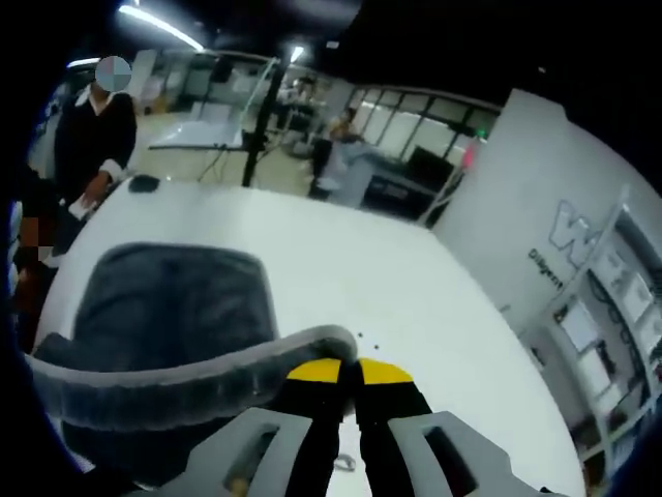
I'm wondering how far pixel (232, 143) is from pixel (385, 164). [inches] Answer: 80.9 inches
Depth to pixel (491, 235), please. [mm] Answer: 2042 millimetres
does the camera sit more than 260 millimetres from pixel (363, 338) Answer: yep
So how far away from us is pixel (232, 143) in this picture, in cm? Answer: 44.7 centimetres
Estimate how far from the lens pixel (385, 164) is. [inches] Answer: 87.5 inches
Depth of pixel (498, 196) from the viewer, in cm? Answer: 194.2 centimetres
